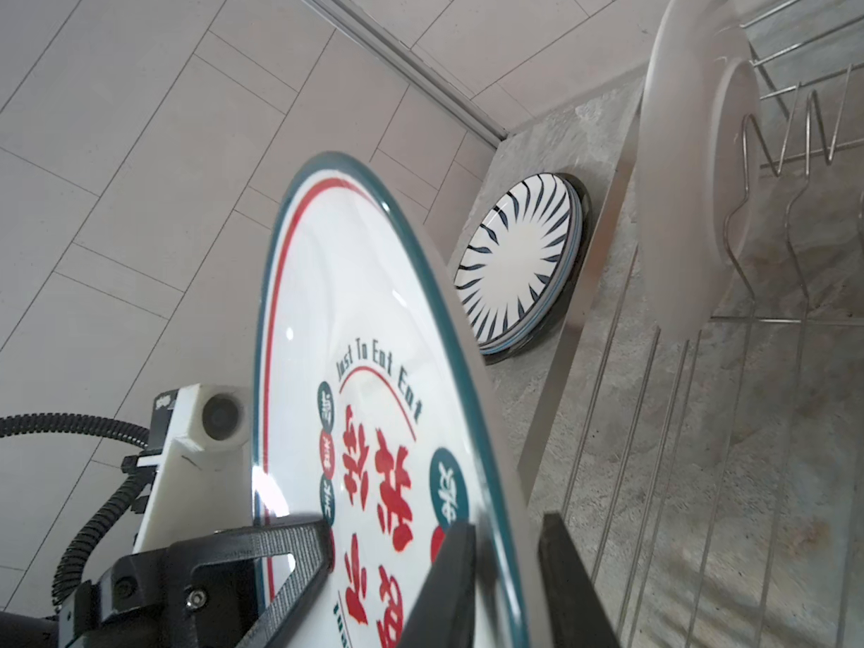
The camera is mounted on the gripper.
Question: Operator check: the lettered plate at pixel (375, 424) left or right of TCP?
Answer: left

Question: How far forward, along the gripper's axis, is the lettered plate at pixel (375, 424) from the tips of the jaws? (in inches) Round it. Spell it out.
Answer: two inches

